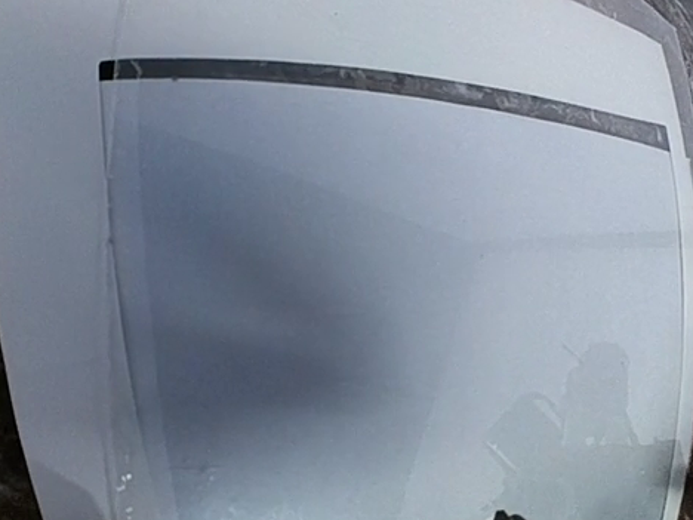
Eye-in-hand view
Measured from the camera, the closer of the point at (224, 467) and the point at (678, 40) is the point at (224, 467).
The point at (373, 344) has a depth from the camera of 5 inches.
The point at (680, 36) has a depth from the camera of 10 inches.
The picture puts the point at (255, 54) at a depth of 4 inches.
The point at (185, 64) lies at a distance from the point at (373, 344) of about 3 inches.
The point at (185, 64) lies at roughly 4 inches from the camera.
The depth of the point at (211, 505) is 4 inches.
